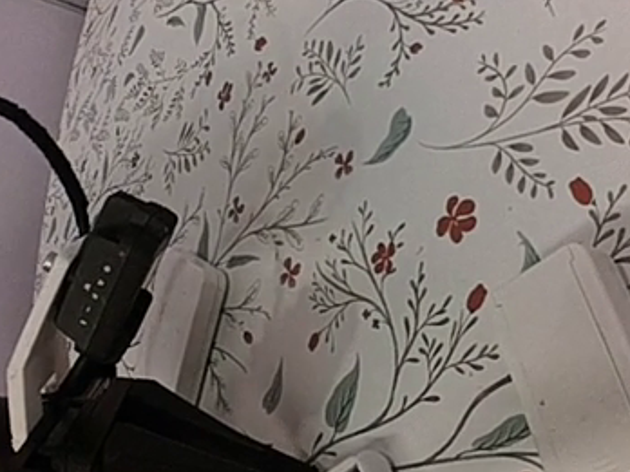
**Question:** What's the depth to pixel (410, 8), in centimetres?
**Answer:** 24.7 centimetres.

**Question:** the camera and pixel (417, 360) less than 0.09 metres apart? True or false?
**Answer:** False.

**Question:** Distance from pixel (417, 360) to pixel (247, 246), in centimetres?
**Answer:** 12.5 centimetres.

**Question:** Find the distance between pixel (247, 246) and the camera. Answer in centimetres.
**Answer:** 30.8 centimetres.

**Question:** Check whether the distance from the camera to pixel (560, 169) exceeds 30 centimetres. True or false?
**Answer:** False.

